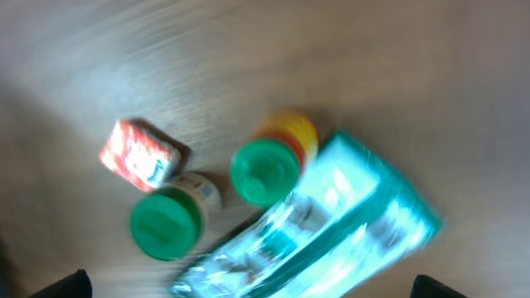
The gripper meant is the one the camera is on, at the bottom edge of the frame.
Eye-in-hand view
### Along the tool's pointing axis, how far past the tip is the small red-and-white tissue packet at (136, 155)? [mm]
252 millimeters more.

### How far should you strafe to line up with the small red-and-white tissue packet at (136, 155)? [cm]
Roughly 12.2 centimeters left.

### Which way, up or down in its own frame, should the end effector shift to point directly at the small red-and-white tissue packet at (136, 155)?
Shift down.

